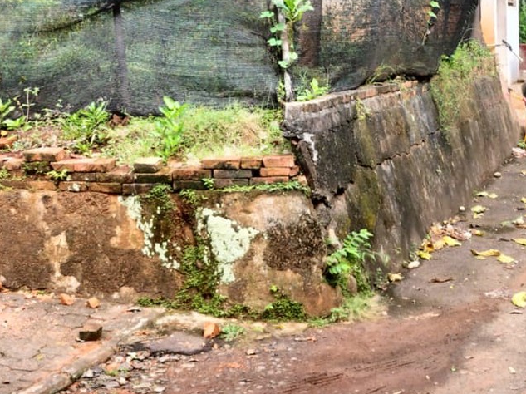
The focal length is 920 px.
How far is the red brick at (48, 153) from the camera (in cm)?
584.8
